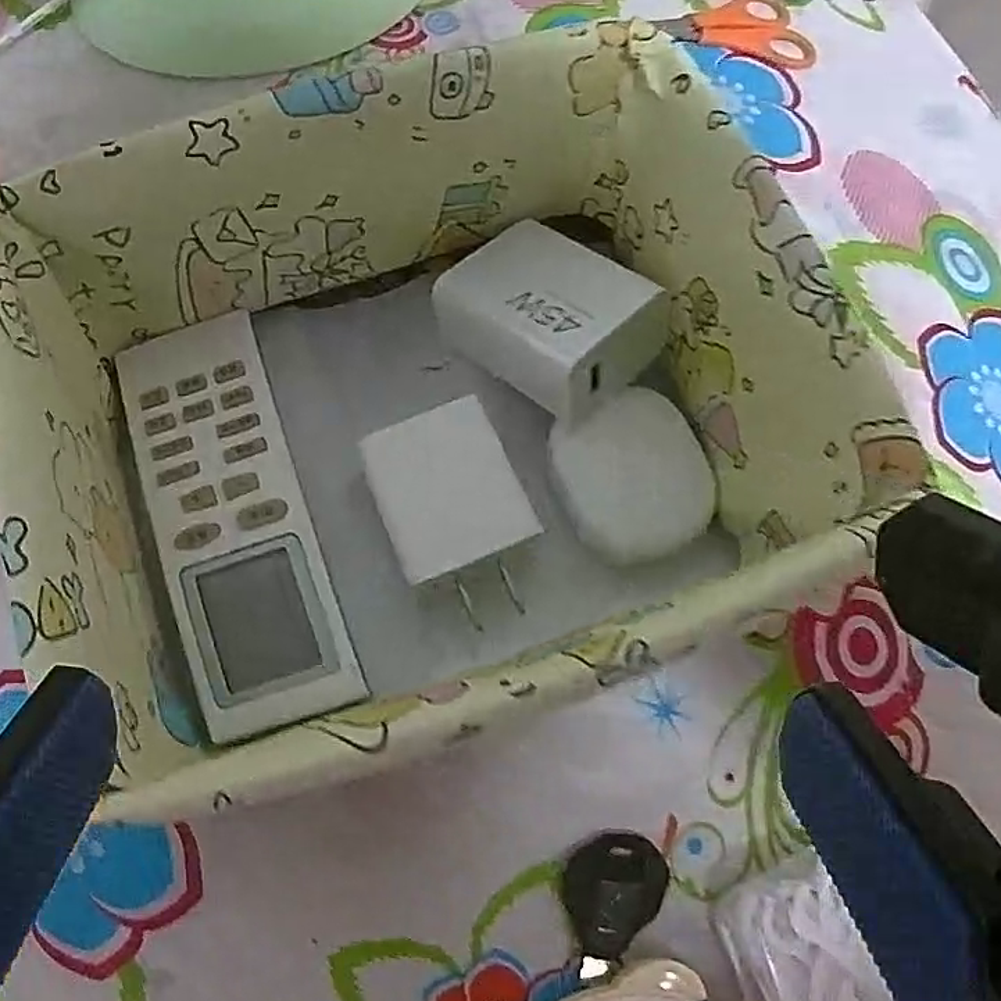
Query: Pretend the robot grabs the white remote @ column 236, row 544 and brings it to the white adapter @ column 537, row 306. Does the gripper carry it left or right in the frame?
Result: Right
Query: In the wrist camera image, does the white charger block @ column 629, row 468 need to be moved right or left to be at the white remote @ column 236, row 544?
Result: Left
Query: Is the white adapter @ column 537, row 306 narrow enough to fit between gripper fingers opened all the way to 8 cm?
Result: Yes
